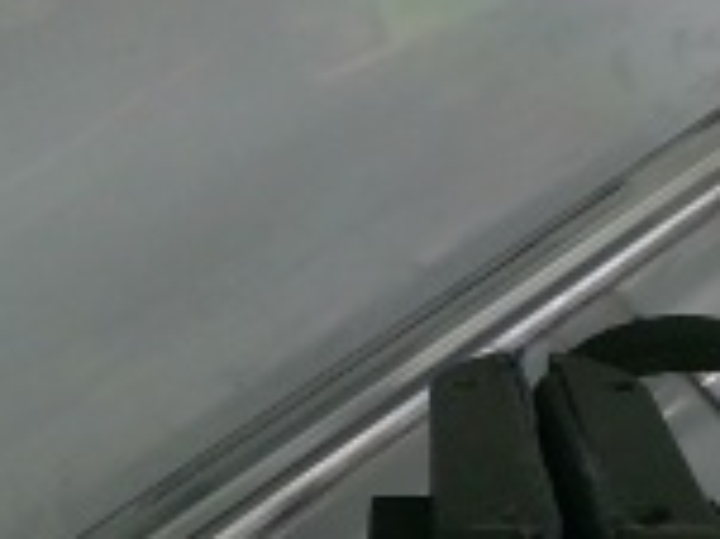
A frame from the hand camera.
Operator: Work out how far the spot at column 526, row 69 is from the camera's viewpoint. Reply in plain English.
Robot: The estimated depth of the spot at column 526, row 69 from the camera is 0.174 m.
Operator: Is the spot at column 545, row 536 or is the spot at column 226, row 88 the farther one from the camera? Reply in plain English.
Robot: Of the pair the spot at column 545, row 536 and the spot at column 226, row 88, the one farther out is the spot at column 226, row 88.
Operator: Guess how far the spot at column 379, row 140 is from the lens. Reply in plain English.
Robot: The camera is separated from the spot at column 379, row 140 by 0.171 m.
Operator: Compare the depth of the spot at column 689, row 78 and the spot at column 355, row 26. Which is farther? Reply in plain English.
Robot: Comparing the spot at column 355, row 26 and the spot at column 689, row 78, the more distant object is the spot at column 355, row 26.
